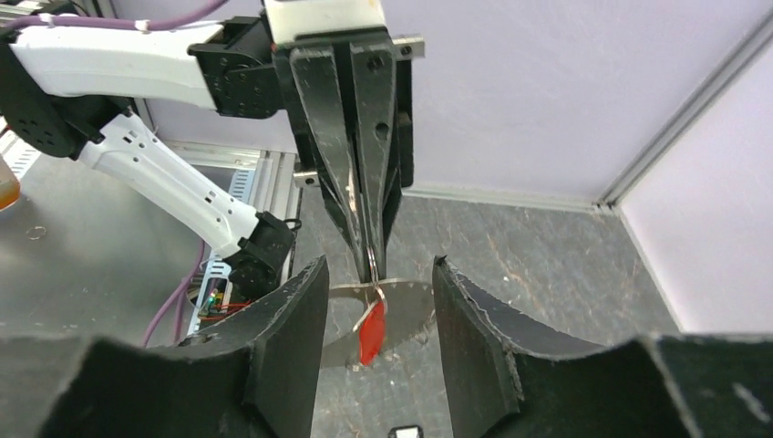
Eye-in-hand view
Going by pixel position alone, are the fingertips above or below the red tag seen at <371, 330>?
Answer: Above
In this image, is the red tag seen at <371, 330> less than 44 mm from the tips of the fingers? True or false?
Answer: False
